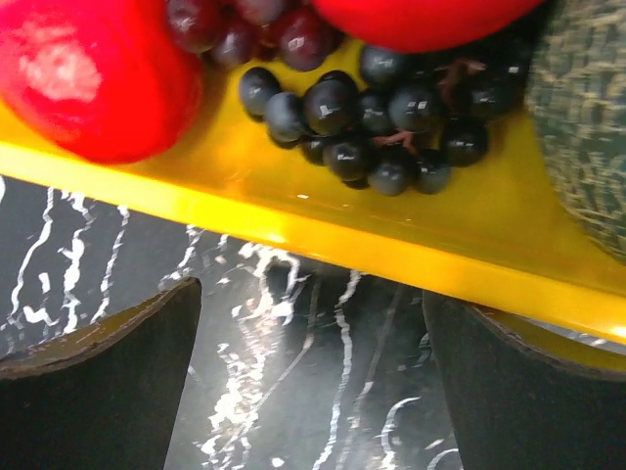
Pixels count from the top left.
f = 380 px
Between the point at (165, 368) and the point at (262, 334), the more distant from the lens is the point at (262, 334).
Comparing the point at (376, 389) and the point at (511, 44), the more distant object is the point at (376, 389).
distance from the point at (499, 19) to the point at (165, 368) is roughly 13.1 cm
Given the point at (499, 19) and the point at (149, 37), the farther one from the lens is the point at (149, 37).
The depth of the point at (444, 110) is 13.2 cm.
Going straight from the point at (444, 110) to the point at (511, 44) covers 2.7 cm.
